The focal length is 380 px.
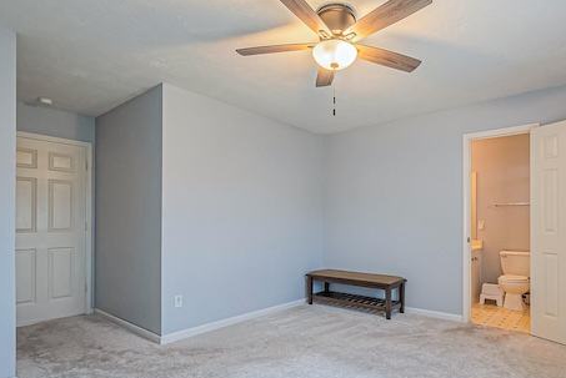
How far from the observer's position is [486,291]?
15.8 feet

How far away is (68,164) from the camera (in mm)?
4487

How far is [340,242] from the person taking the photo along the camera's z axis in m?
5.07

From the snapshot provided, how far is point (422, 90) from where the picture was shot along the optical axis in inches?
138

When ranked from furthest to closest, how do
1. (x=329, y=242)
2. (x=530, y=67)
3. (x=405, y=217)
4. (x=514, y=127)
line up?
(x=329, y=242) > (x=405, y=217) > (x=514, y=127) > (x=530, y=67)

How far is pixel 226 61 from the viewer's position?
3.00m

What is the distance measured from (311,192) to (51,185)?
3.07m

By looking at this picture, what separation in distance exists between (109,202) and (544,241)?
4.48 m

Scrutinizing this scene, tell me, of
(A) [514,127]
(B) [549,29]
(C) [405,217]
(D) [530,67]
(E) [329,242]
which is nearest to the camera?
(B) [549,29]

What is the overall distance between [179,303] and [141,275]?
1.61 ft

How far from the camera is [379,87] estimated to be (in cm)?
346

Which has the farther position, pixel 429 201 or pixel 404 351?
pixel 429 201

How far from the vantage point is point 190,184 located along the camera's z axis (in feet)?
12.2

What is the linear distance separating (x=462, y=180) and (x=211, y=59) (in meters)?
2.82

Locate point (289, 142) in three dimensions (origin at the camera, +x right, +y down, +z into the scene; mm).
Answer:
(92, -584, 4839)

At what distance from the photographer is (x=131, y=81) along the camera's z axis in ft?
11.4

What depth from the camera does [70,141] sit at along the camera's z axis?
4.48 m

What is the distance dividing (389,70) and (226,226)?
222 centimetres

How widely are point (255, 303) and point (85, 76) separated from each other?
2.79 meters

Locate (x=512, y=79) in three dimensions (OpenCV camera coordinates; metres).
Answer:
(2.00, -0.95, 3.17)

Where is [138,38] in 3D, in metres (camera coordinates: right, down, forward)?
(-0.97, -1.02, 2.66)

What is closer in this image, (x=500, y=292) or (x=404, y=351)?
(x=404, y=351)

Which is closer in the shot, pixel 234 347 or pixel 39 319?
pixel 234 347
